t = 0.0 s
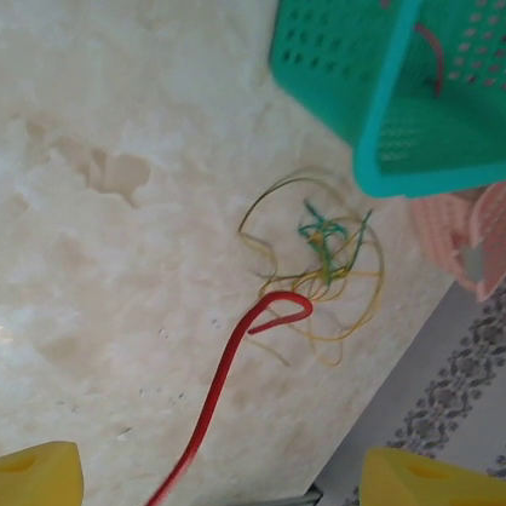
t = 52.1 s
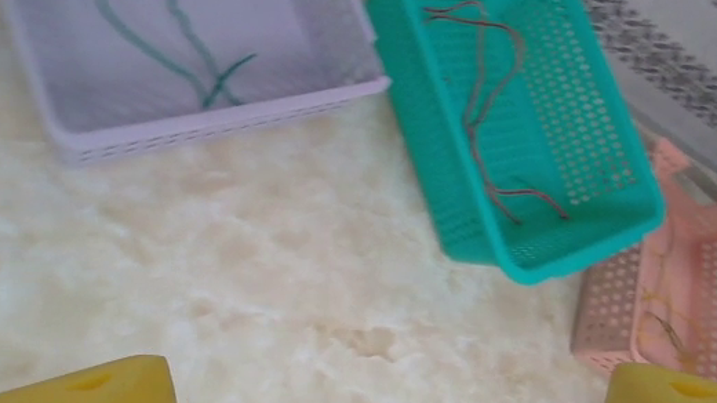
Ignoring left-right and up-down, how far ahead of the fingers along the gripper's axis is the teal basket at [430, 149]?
approx. 15.4 inches

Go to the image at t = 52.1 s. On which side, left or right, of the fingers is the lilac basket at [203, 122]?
left

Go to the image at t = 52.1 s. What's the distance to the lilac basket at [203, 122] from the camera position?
approx. 14.0 inches

